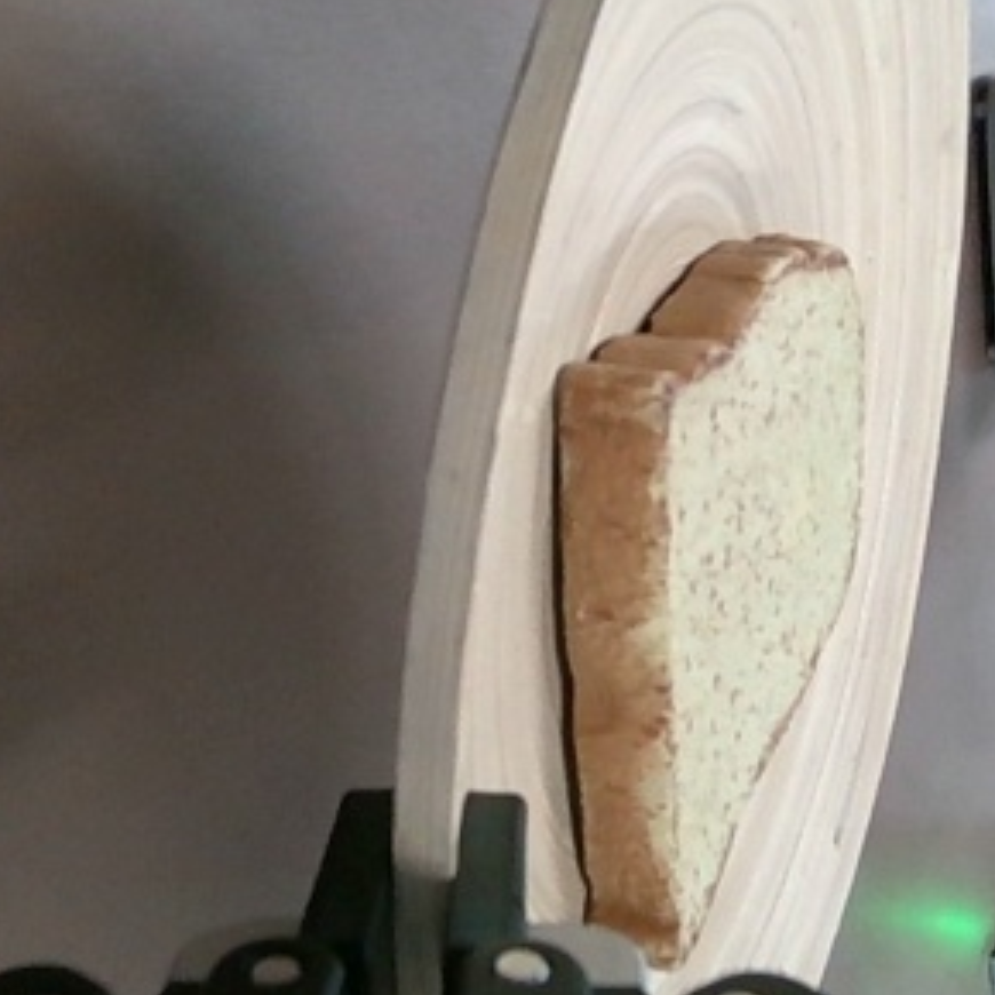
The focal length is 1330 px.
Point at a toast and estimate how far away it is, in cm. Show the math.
Location: (725, 574)
Edge pixels: (708, 252), (708, 914)
Apparent size = 914 - 252 = 662 px
Real size: about 12.7 cm
Depth = focal length * real size / apparent size = 1330 * 12.7 / 662 = 25.5 cm
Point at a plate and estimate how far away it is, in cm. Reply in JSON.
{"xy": [742, 29], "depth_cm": 24.1}
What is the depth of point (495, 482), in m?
0.139
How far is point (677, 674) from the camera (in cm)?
22.4
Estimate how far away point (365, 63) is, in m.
0.397
